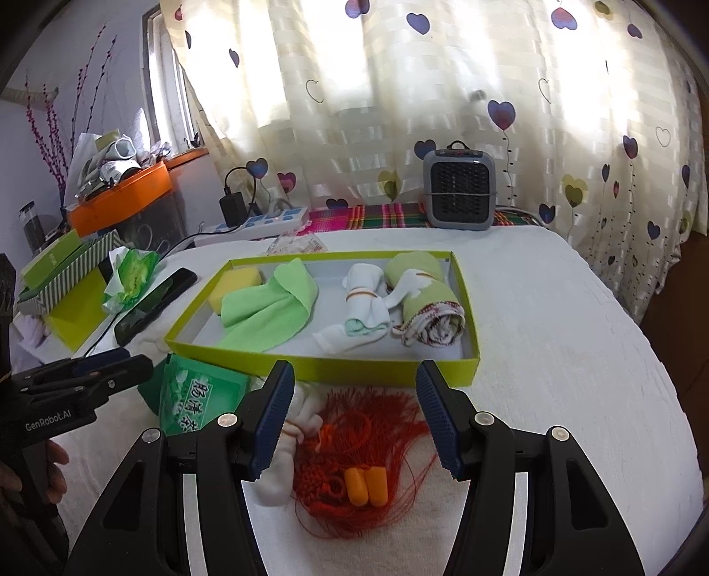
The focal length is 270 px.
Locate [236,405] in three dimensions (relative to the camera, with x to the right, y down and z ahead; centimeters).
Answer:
(-8.6, 8.0, 17.7)

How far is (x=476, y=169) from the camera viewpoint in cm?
35.0

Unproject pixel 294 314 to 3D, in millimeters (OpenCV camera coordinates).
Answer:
(-56, 17, 259)

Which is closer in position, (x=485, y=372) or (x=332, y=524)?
(x=332, y=524)

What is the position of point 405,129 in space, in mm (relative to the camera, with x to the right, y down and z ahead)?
(100, -318, 438)

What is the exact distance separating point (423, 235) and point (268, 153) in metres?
0.364

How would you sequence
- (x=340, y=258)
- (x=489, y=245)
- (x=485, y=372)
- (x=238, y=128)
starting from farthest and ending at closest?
(x=238, y=128), (x=489, y=245), (x=340, y=258), (x=485, y=372)

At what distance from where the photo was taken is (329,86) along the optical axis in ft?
1.345

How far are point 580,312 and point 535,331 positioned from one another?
0.259 feet

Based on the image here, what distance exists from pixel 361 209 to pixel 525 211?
0.360 metres

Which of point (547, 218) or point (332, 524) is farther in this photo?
point (547, 218)

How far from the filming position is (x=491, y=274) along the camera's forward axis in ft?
0.977

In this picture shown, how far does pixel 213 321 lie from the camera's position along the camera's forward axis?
0.284 m

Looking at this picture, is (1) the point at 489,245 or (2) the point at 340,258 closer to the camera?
(2) the point at 340,258

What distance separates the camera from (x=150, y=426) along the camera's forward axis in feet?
0.581

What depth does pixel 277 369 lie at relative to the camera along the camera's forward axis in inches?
4.18

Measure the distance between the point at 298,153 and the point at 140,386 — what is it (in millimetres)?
503

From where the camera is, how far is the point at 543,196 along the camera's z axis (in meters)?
0.433

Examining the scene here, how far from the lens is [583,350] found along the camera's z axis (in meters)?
0.184

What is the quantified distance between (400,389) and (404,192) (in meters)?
0.449

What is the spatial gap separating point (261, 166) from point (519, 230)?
1.659 ft

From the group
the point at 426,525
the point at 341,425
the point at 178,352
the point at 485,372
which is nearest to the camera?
the point at 426,525

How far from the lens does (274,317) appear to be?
0.253m
